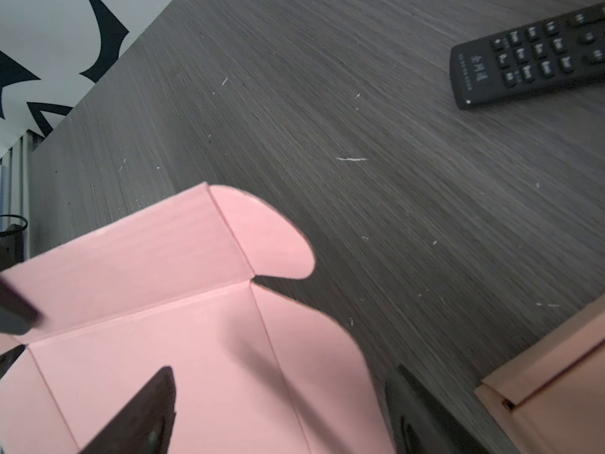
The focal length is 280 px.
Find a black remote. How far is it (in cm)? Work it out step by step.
Location: (488, 75)
Edge pixels: (568, 13), (587, 81)
Size in the image = √((587 - 568)² + (81 - 13)²) = 71 px
Real size ≈ 4.1 cm
Distance = focal length · real size / size in the image = 280 · 4.1 / 71 = 16.2 cm
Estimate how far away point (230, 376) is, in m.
0.113
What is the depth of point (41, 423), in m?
0.155
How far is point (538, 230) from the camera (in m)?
0.154
